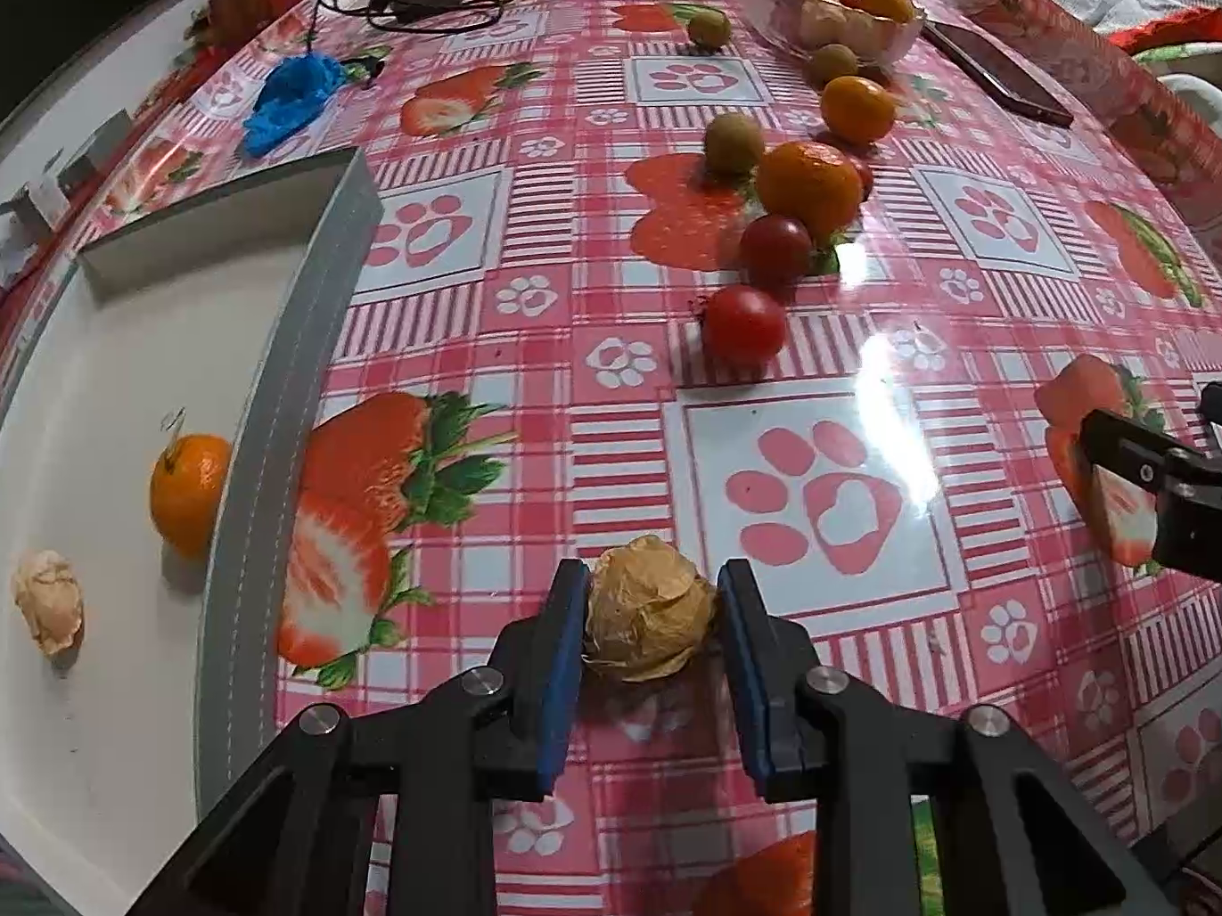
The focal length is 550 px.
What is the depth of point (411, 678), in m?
0.116
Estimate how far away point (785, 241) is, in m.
0.161
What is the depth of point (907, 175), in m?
0.212
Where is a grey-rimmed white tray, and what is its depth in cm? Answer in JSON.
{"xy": [247, 404], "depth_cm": 11.1}
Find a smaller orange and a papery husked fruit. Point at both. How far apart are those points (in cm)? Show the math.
Smaller orange: pixel (857, 110), depth ≈ 20.2 cm
Papery husked fruit: pixel (650, 606), depth ≈ 10.1 cm
Offset in the image plane ≈ 20.4 cm
Depth offset = 20.2 − 10.1 = 10.1 cm
Total distance = √(offset in the image plane² + depth offset²) = √(20.4² + 10.1²) = 22.8 cm
